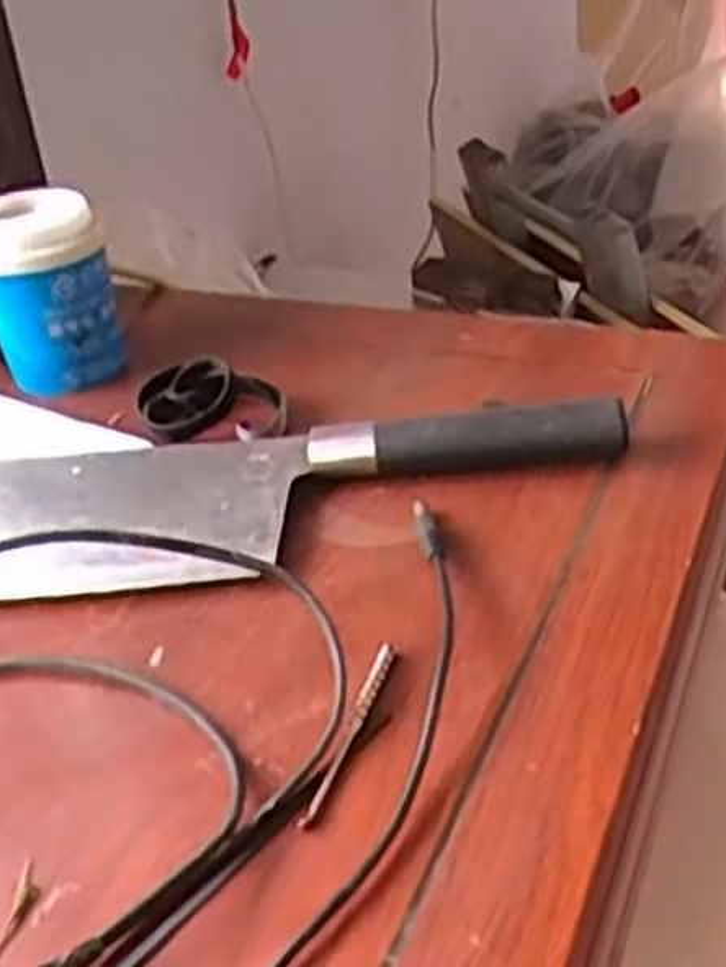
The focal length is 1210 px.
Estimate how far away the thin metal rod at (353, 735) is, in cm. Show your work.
Endpoints: (393, 645), (307, 829)
Physical span ~ 5.9 cm
Span in pixels = sqrt((393 - 307)**2 + (829 - 645)**2) = 203 px
Distance from the camera = focal length * physical span / span in pixels = 1210 * 5.9 / 203 = 35.2 cm
